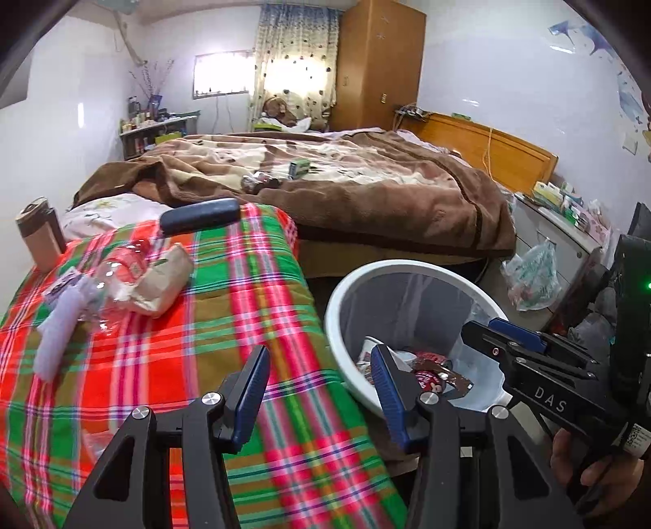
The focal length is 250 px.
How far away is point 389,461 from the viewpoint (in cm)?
20.1

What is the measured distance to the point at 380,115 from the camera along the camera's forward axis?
1.70 meters

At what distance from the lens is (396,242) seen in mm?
709

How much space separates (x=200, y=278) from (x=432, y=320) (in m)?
0.34

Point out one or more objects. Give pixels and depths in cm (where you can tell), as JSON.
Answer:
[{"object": "printed paper cup", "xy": [366, 354]}, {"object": "tan paper bag", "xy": [163, 281], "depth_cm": 21.9}, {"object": "red drink can", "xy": [427, 377], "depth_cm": 28.8}, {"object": "brown foil wrapper", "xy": [456, 381], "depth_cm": 27.4}, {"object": "round white plastic trash bin", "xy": [338, 301], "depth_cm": 26.4}, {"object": "crushed clear plastic bottle", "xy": [118, 269]}]

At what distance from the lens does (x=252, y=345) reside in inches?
8.45

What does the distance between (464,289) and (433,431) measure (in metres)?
0.31

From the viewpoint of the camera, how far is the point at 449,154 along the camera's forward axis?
1.27 meters

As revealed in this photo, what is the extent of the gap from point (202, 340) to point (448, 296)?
0.32 meters

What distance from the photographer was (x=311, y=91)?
200.5cm

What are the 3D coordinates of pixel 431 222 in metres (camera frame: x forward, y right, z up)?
(0.718, 0.342, 0.197)

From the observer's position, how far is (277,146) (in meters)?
1.24

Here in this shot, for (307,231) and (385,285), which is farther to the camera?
(307,231)

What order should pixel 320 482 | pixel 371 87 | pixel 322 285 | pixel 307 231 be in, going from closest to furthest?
1. pixel 320 482
2. pixel 307 231
3. pixel 322 285
4. pixel 371 87

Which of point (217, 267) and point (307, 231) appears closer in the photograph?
point (217, 267)

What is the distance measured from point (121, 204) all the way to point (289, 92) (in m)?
2.25

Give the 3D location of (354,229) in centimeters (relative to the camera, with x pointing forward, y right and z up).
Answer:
(65.6, 8.7, 14.9)

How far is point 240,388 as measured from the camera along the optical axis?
0.273ft
